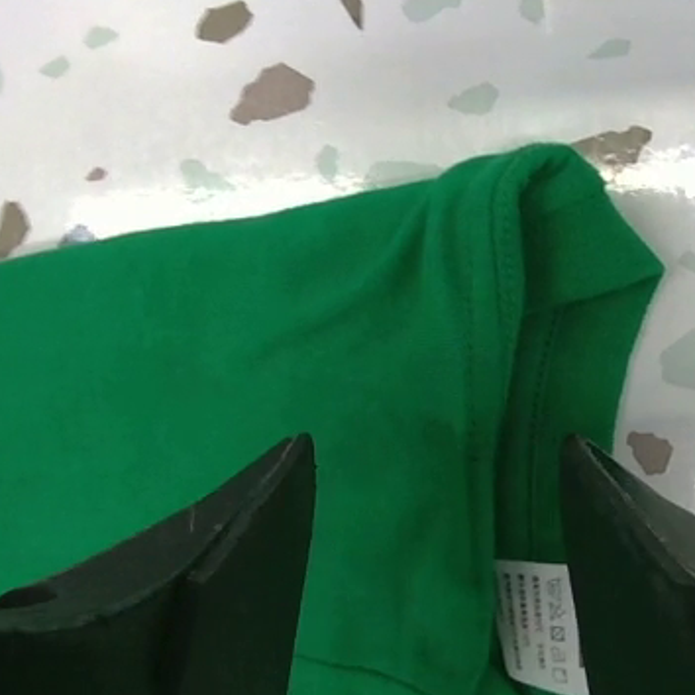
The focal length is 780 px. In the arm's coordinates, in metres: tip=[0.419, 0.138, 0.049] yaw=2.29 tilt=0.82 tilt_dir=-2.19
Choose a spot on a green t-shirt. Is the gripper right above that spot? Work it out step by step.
Green t-shirt: pixel (193, 374)
Going straight down, the gripper lands at: (455, 440)
Gap right in the image ~ -0.065 m
Gap up in the image ~ 0.013 m
Image right, in the arm's axes = (cos(yaw), sin(yaw)) = (cos(2.29), sin(2.29)) = (-0.659, 0.752)
Image up, in the arm's axes = (-sin(yaw), cos(yaw)) = (-0.752, -0.659)
Move = gap right * image right + gap up * image up = -0.065 * (-0.659, 0.752) + 0.013 * (-0.752, -0.659) = (0.033, -0.057) m
Goal = tip + move = (0.419, 0.138) + (0.033, -0.057) = (0.452, 0.081) m
Length of the move = sqrt(0.033**2 + (-0.057)**2) = 0.066 m
Lined up (within 0.02 m)? 0.066 >= 0.02, so no
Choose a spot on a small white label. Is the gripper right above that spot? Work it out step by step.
Small white label: pixel (542, 627)
Going straight down, the gripper lands at: (455, 440)
Gap right in the image ~ 0.019 m
Gap up in the image ~ -0.042 m
Image right, in the arm's axes = (cos(yaw), sin(yaw)) = (cos(2.29), sin(2.29)) = (-0.659, 0.752)
Image up, in the arm's axes = (-sin(yaw), cos(yaw)) = (-0.752, -0.659)
Move = gap right * image right + gap up * image up = 0.019 * (-0.659, 0.752) + (-0.042) * (-0.752, -0.659) = (0.019, 0.042) m
Goal = tip + move = (0.419, 0.138) + (0.019, 0.042) = (0.438, 0.180) m
Length of the move = sqrt(0.019**2 + 0.042**2) = 0.046 m
Lined up (within 0.02 m)? 0.046 >= 0.02, so no
